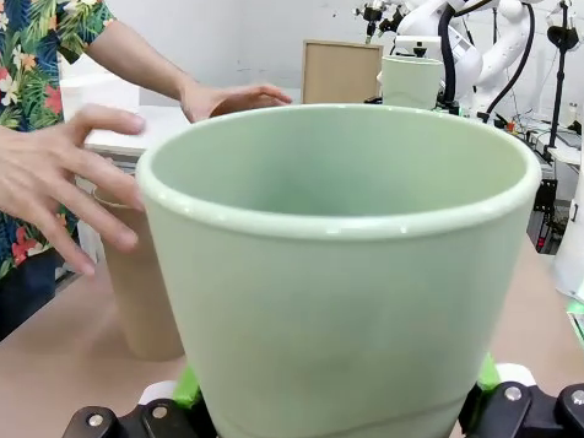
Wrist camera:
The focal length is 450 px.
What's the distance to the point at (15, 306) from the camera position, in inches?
27.8

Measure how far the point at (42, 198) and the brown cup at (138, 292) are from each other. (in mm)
111

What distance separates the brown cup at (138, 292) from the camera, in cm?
35.5

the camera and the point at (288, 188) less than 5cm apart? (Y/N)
N.

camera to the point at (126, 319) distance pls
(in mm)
374

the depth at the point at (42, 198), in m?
0.309

